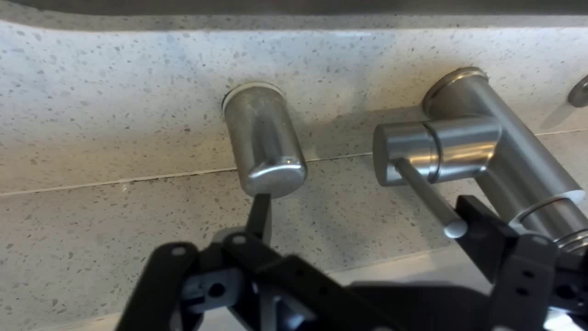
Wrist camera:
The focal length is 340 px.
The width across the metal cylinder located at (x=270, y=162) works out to 41 millimeters.
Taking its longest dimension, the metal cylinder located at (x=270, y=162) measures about 78 millimeters.
